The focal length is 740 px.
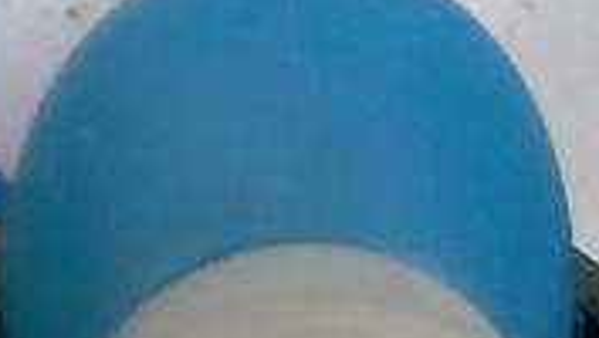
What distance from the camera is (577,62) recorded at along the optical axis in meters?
0.359

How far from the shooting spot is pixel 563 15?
35.5cm

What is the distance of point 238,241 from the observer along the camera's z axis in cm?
6.9

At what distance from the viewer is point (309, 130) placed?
7.4 cm

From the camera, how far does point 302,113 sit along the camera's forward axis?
7.5 centimetres

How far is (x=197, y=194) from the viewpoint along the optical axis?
0.072 m

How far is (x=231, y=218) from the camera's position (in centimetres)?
7.0
